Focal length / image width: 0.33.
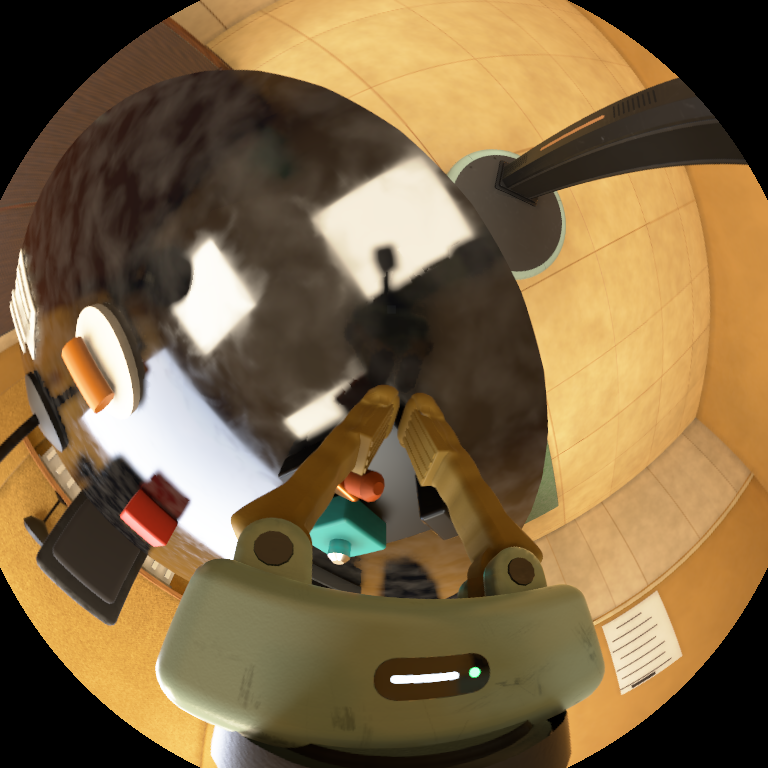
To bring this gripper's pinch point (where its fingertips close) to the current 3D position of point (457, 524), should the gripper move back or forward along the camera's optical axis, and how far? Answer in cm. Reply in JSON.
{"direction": "back", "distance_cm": 5.3}

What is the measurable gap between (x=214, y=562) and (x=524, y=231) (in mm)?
849

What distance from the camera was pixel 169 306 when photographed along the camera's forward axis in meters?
0.129

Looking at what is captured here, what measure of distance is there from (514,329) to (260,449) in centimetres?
20.0

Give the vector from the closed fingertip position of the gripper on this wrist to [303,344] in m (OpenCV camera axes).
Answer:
(-0.055, -0.038, 0.009)

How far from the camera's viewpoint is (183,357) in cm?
14.7

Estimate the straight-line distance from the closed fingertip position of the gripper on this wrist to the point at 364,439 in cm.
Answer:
4.3

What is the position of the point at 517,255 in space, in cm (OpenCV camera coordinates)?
(38.9, -37.5, 61.3)

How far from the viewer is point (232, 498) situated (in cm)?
21.6

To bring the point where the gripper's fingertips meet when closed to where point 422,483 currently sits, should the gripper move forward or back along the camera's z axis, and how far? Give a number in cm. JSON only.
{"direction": "back", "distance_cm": 3.1}

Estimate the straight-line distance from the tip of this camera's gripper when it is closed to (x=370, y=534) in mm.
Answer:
94

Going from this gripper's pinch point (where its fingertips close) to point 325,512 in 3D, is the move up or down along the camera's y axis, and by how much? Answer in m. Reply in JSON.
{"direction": "down", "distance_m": 0.074}

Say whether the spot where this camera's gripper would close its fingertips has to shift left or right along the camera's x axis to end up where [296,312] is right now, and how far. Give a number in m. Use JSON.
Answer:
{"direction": "left", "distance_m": 0.057}

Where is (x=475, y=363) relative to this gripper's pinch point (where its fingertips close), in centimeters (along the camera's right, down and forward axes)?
(4.8, -2.7, 1.4)

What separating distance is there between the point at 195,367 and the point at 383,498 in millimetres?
167

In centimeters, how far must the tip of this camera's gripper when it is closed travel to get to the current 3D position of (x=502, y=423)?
8.5

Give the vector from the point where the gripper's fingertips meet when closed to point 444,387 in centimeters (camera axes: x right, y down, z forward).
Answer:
(3.0, -1.3, 2.1)

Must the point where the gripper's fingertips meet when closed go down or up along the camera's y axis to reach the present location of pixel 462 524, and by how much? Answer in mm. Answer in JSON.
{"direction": "down", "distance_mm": 35}

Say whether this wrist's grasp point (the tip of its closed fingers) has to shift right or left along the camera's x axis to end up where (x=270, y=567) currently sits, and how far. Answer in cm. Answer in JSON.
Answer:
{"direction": "left", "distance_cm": 3.2}

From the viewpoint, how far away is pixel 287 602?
2.8 centimetres
